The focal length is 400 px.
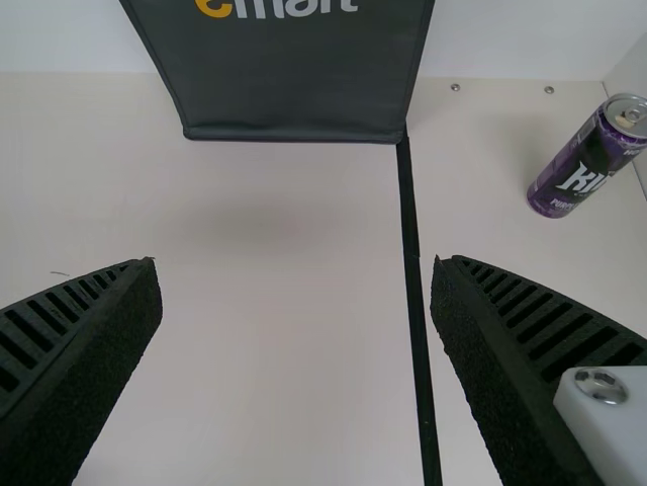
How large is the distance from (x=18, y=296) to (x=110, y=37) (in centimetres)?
35.6

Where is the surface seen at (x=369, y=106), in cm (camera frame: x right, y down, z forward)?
(5.6, -16.7, 48.9)

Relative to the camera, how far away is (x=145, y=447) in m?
0.380

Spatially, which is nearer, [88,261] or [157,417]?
[157,417]

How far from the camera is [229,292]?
447 millimetres

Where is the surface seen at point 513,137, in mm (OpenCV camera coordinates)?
(262, -146, 548)

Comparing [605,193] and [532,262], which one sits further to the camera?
[605,193]

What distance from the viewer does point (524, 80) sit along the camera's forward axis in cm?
59.4

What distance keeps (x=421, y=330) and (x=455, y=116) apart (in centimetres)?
31.3

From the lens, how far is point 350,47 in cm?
40.8

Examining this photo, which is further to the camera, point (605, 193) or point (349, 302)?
point (605, 193)

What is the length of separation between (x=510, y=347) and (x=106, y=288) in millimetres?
92

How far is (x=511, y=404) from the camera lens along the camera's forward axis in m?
0.069

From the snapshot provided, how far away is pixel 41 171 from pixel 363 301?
44.7cm

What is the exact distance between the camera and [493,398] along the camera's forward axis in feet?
0.250

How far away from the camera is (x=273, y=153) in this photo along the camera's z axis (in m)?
0.528

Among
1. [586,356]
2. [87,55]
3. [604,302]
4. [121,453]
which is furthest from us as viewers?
[87,55]

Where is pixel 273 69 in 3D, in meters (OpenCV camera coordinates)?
(-0.056, -0.190, 0.435)

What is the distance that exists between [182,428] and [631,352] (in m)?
0.406

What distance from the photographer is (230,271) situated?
45.7cm

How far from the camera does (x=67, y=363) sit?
7.3cm

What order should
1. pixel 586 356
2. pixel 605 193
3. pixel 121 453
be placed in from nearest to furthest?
pixel 586 356 < pixel 121 453 < pixel 605 193

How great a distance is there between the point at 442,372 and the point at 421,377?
0.023 metres
